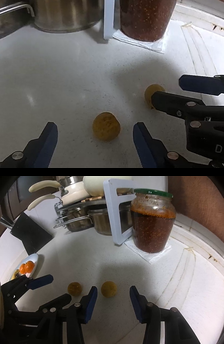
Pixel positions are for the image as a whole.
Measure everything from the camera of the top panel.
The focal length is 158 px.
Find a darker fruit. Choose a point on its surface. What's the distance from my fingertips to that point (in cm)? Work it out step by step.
Where the fingertips would meet: at (95, 125), depth ≈ 13.1 cm
Darker fruit: at (106, 127), depth ≈ 13.9 cm
Ahead = object depth − fingertip depth = 13.9 − 13.1 = 0.8 cm
Right of the fingertips ≈ 1.0 cm
Down from the fingertips ≈ 0.3 cm
Total distance = √(ahead² + right² + down²) = √(0.8² + 1.0² + 0.3²) = 1.3 cm
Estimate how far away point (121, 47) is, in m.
0.252
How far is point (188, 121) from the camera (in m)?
0.099
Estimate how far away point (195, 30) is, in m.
0.312
